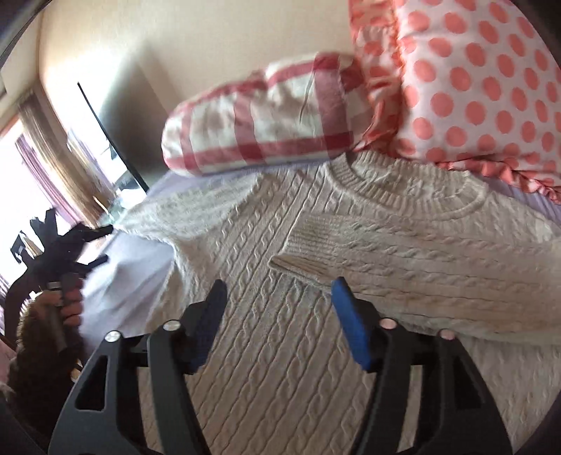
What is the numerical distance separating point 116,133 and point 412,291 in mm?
997

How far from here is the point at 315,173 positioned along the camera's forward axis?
28.7cm

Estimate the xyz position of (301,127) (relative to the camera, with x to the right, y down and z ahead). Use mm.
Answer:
(29, -139, 273)

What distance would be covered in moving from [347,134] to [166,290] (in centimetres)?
31.1

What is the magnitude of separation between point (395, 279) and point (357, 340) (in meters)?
0.108

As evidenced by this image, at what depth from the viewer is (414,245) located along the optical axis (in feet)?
0.555

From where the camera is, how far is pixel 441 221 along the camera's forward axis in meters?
0.172

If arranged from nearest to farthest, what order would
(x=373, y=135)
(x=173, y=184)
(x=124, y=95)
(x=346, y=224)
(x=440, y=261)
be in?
(x=440, y=261) < (x=346, y=224) < (x=373, y=135) < (x=173, y=184) < (x=124, y=95)

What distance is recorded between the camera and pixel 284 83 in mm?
256

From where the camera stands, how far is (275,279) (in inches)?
7.75

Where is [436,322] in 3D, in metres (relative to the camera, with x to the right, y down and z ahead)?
(0.118, 0.071, 0.119)

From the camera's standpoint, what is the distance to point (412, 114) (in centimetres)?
19.7

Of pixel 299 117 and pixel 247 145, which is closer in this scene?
pixel 299 117

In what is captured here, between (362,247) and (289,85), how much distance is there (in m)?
0.236

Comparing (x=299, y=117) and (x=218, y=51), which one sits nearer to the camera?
(x=299, y=117)

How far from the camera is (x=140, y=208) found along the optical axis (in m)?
0.427

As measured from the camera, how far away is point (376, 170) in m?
0.248
